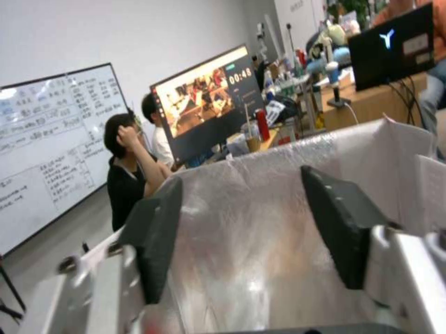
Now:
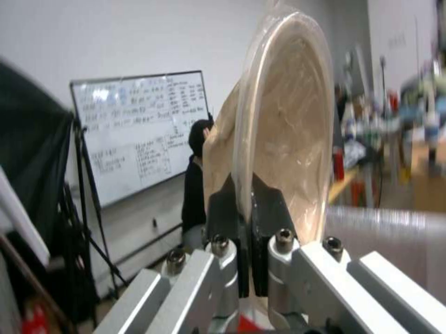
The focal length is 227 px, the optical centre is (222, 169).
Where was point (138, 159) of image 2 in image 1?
[46, 182]
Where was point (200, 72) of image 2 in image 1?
[110, 65]
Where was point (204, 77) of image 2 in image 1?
[115, 70]
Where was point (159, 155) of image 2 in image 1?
[75, 170]
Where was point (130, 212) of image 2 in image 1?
[49, 246]
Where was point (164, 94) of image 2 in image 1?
[67, 98]
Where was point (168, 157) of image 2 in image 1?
[87, 168]
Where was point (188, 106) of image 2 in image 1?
[102, 106]
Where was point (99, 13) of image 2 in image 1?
out of view
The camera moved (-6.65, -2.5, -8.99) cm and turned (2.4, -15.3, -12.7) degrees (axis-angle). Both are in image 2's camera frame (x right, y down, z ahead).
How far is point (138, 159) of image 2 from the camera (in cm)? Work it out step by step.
Match in image 1: (46, 182)
Lens distortion: small
With the camera's turn undone = (46, 182) rotated by (-2.4, 15.3, 12.7) degrees = (128, 162)
Disparity in x = 128 − 138 = -10 px
Pixels from centre = 128 − 222 = -94 px
Depth = (focal length × move right − pixels from centre × move ahead) / disparity = (227 × (-6.65) − (-94) × (-8.99)) / (-10) = (-1509.55 − 845.06) / (-10) = -2354.61 / (-10) = 235.5 cm
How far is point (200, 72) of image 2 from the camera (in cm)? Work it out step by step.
Match in image 1: (110, 65)
Lens distortion: small, but non-square pixels can throw off triangulation
Depth by eye ≈ 284.1 cm
